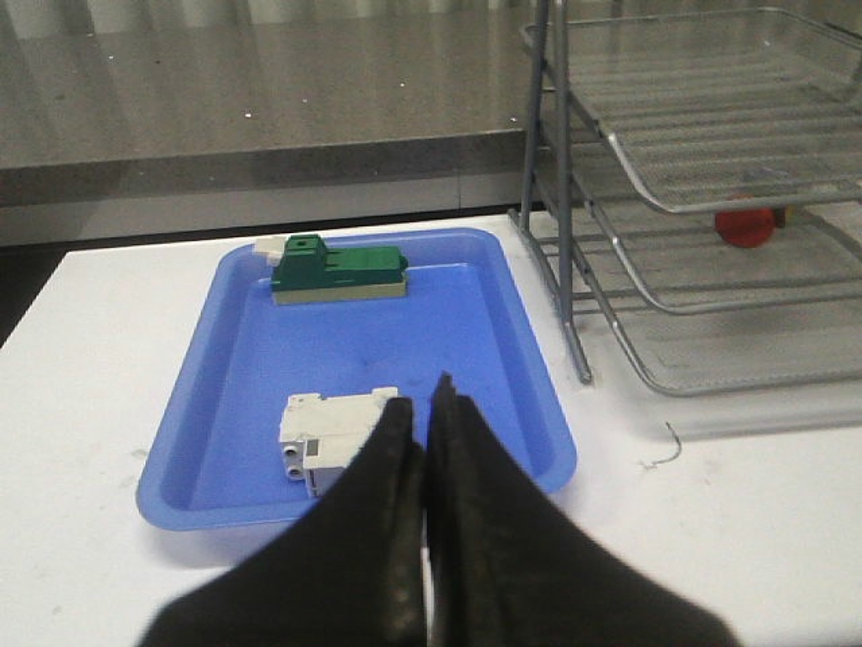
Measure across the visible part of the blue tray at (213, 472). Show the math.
True size: about 25.6 cm
Edges: (172, 392), (540, 359)
Size in the image = sqrt((540 - 172)^2 + (392 - 359)^2) = 369 px
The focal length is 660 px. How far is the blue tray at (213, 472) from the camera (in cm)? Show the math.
Depth = focal length * true size / size in the image = 660 * 25.6 / 369 = 45.8 cm
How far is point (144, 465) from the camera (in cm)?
40.2
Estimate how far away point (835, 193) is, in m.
0.390
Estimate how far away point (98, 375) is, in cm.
52.4
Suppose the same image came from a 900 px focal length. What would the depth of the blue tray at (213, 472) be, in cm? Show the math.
Depth = focal length * true size / size in the image = 900 * 25.6 / 369 = 62.4 cm
